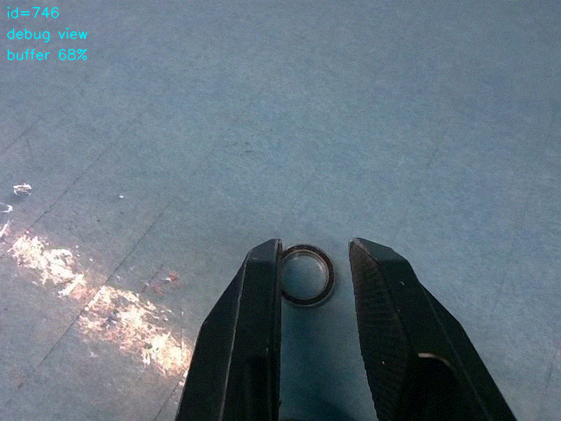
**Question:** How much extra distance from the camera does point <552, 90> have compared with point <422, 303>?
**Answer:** 9.6 cm.

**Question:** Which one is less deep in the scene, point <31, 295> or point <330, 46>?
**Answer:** Point <31, 295>.

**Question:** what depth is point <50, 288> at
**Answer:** 11.3 cm.

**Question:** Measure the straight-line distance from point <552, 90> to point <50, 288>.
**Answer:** 23.0 cm.

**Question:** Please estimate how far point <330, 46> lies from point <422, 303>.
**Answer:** 14.4 cm.

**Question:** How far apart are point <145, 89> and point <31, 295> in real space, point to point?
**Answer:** 9.4 cm.

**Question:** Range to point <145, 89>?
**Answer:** 15.3 cm.

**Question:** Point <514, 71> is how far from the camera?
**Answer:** 17.0 cm.

